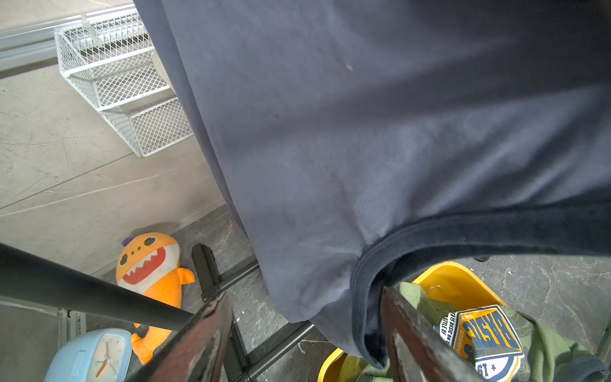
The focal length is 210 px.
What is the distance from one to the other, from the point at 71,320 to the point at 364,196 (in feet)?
2.337

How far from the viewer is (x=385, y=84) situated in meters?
0.083

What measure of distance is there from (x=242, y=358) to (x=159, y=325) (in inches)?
8.13

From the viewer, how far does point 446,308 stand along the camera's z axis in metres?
0.407

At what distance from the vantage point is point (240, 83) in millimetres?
112

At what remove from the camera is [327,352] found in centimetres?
40.0

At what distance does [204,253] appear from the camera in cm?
50.0

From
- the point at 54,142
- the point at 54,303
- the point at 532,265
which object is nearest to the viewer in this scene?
the point at 54,303

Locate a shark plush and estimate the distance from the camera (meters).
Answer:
(152, 264), 0.436 meters

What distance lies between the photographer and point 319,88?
10.1cm

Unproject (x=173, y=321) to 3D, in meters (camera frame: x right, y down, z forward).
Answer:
(-0.161, 0.160, 0.261)

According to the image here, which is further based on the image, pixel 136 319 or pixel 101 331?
pixel 101 331

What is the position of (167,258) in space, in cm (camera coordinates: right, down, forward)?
(-29.2, 15.2, 45.3)

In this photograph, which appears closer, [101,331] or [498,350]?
[498,350]

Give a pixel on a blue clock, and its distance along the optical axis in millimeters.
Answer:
(92,353), 344 millimeters

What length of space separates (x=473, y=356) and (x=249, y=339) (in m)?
0.366

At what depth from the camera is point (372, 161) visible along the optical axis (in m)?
0.092

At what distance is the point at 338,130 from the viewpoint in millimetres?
101

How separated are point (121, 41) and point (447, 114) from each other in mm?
422
